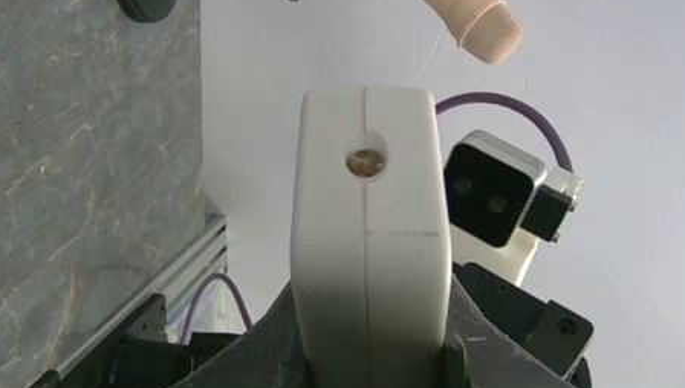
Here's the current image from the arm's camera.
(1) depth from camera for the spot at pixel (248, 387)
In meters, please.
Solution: Around 0.079 meters.
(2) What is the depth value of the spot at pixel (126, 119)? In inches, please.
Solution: I'd say 23.3 inches.
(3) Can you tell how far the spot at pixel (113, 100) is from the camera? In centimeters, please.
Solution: It's roughly 56.7 centimeters from the lens.
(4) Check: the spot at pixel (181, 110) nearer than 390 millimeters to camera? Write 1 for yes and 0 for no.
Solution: 0
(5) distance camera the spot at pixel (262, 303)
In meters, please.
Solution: The camera is 0.901 meters from the spot at pixel (262, 303).
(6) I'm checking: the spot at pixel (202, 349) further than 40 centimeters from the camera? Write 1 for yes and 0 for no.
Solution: 1
